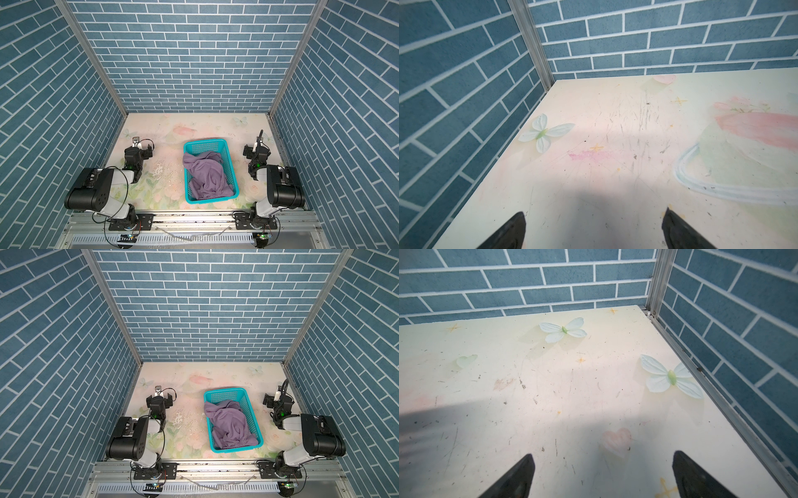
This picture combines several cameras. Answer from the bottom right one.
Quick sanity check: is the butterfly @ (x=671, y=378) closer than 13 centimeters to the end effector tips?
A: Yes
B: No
B: No
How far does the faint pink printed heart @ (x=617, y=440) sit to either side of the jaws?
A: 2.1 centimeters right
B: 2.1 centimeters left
A: 2.1 centimeters right
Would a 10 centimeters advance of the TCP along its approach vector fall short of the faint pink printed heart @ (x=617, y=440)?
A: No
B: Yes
A: No
